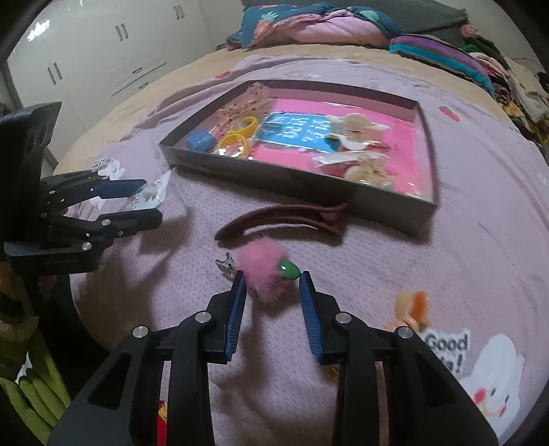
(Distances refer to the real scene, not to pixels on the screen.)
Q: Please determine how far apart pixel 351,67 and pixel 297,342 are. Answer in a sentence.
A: The direct distance between pixel 351,67 and pixel 297,342 works out to 62.2cm.
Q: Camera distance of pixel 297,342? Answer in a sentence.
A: Pixel 297,342 appears at a camera distance of 12.2cm.
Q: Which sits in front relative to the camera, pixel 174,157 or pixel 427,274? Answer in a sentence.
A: The nearer to the camera, of pixel 174,157 and pixel 427,274, is pixel 427,274.
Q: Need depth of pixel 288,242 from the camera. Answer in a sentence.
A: From the lens, pixel 288,242 is about 16.6cm away.
